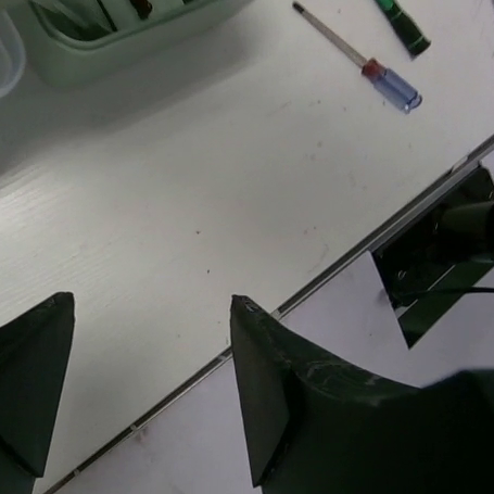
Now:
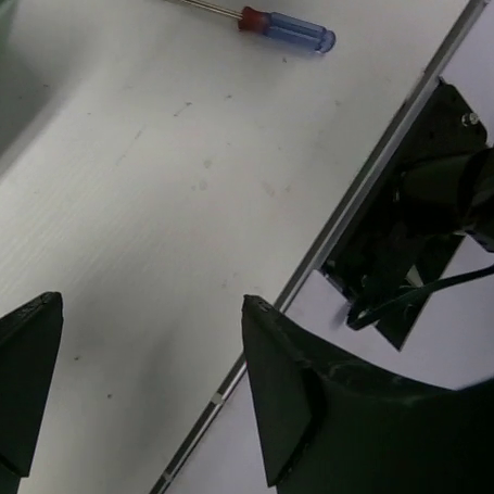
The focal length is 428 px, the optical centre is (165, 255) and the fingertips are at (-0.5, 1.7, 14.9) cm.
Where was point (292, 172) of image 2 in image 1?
[370, 176]
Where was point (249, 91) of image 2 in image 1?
[357, 112]
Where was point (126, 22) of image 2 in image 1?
[298, 36]
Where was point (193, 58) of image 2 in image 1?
[330, 76]
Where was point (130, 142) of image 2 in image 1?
[279, 107]
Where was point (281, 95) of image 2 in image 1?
[377, 123]
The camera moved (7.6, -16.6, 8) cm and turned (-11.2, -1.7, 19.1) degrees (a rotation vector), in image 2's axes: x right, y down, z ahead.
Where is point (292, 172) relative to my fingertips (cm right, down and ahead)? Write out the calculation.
Same point in image 1: (370, 176)
Lens distortion: small
Without the rotation = (370, 176) rotated by (11.2, 1.7, -19.1) degrees = (346, 12)
Disparity in y = 12 - 172 = -160 px
Pixels from centre = 12 - 255 = -243 px
Depth = (focal length · move down - pixels from centre · move ahead) / disparity = (428 · (-16.6) - (-243) · 8) / (-160) = (-7104.8 - (-1944)) / (-160) = -5160.8 / (-160) = 32.3 cm
Right of the camera = (x - centre x) · depth / focal length = (292 - 165) · 32.3 / 428 = 9.6 cm
Down from the camera = (y - centre y) · depth / focal length = (172 - 255) · 32.3 / 428 = -6.3 cm
Offset = (right, down, depth) - fingertips = (9.6, -6.3, 32.3) - (-0.5, 1.7, 14.9) = (10.1, -8.0, 17.4) cm
Between the fingers? no
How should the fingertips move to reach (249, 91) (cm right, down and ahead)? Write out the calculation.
Same point in image 1: (357, 112)
Lens distortion: small
Without the rotation = (357, 112) rotated by (11.2, 1.7, -19.1) degrees = (314, -57)
Disparity in y = -57 - 91 = -148 px
Pixels from centre = -57 - 255 = -312 px
Depth = (focal length · move down - pixels from centre · move ahead) / disparity = (428 · (-16.6) - (-312) · 8) / (-148) = (-7104.8 - (-2496)) / (-148) = -4608.8 / (-148) = 31.1 cm
Right of the camera = (x - centre x) · depth / focal length = (249 - 165) · 31.1 / 428 = 6.1 cm
Down from the camera = (y - centre y) · depth / focal length = (91 - 255) · 31.1 / 428 = -11.9 cm
Offset = (right, down, depth) - fingertips = (6.1, -11.9, 31.1) - (-0.5, 1.7, 14.9) = (6.6, -13.6, 16.2) cm
Between the fingers? no
